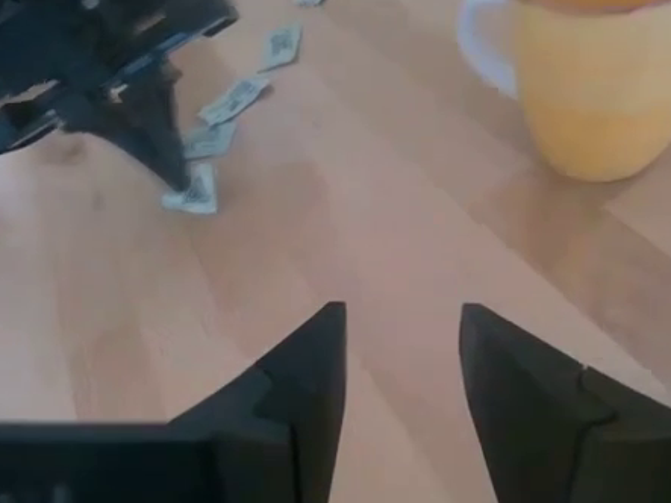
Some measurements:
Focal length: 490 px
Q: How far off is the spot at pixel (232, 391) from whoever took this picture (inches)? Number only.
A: 2.7
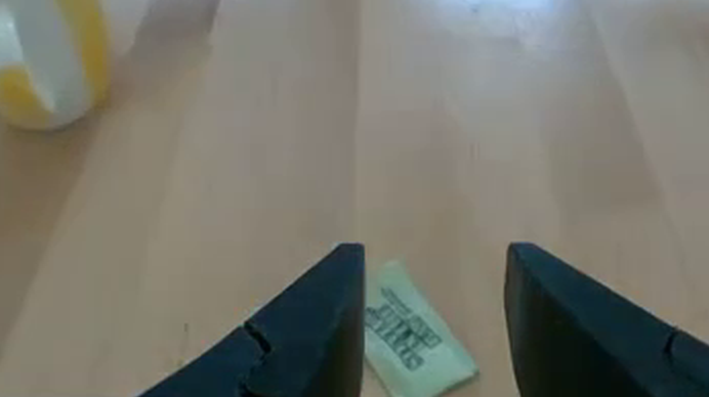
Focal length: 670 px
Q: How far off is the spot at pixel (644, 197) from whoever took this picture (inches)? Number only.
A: 12.1
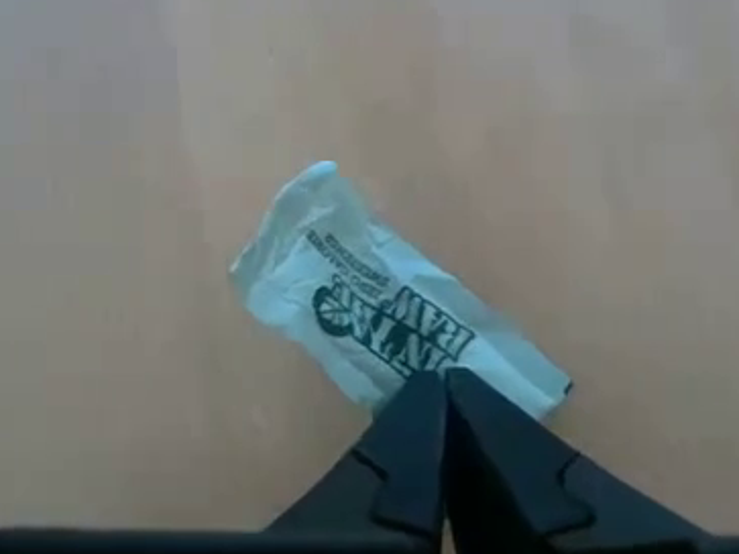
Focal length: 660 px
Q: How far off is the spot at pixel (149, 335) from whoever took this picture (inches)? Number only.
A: 4.7
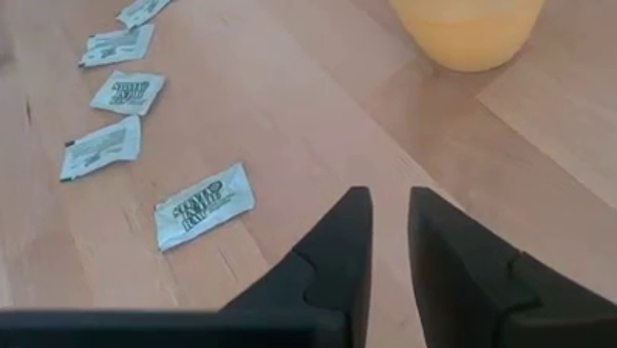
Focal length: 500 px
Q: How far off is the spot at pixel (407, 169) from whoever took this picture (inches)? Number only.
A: 10.3
